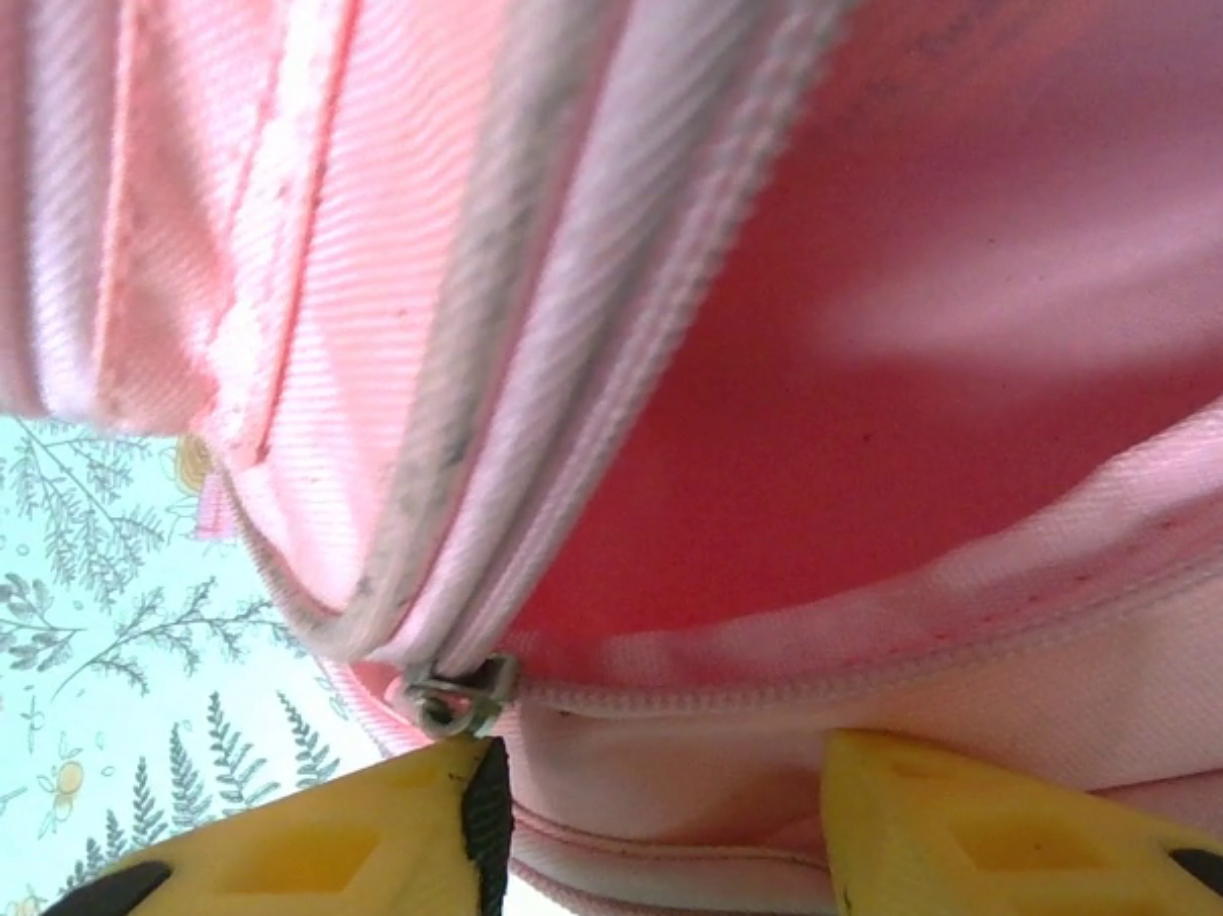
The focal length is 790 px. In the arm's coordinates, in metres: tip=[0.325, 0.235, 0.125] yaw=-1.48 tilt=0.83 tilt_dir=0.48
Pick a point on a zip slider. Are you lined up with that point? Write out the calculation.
Zip slider: pixel (455, 696)
Spot straight below the gripper: (667, 768)
Offset right in the picture ≈ -0.016 m
Offset up in the picture ≈ 0.009 m
Picture right, in the arm's axes = (cos(yaw), sin(yaw)) = (cos(-1.48), sin(-1.48)) = (0.091, -0.996)
Picture up, in the arm's axes = (-sin(yaw), cos(yaw)) = (0.996, 0.091)
Move = offset right · picture right + offset up · picture up = -0.016 · (0.091, -0.996) + 0.009 · (0.996, 0.091) = (0.008, 0.017) m
Goal = tip + move = (0.325, 0.235) + (0.008, 0.017) = (0.333, 0.252) m
Distance to move = √(0.008² + 0.017²) = 0.019 m
Lined up (within 0.02 m)? 0.019 < 0.02, so yes
